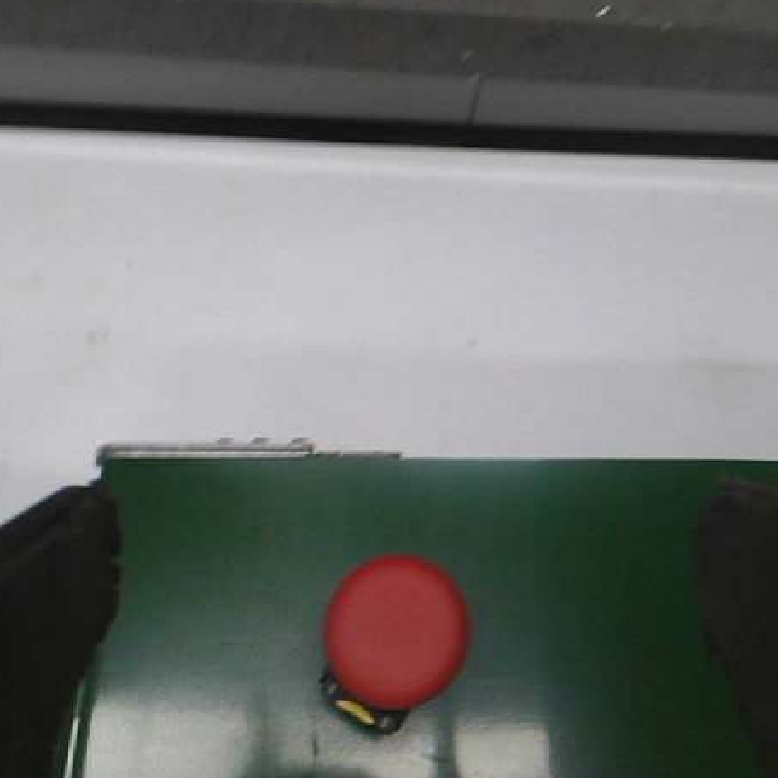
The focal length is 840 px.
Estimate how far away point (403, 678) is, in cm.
23.0
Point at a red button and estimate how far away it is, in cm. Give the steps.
Pixel: (398, 632)
Edges: (398, 555), (398, 708)
Apparent size = 708 - 555 = 153 px
Physical size: about 4.1 cm
Depth = focal length * physical size / apparent size = 840 * 4.1 / 153 = 22.5 cm
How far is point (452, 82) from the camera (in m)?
0.429
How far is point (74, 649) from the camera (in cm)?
9.8
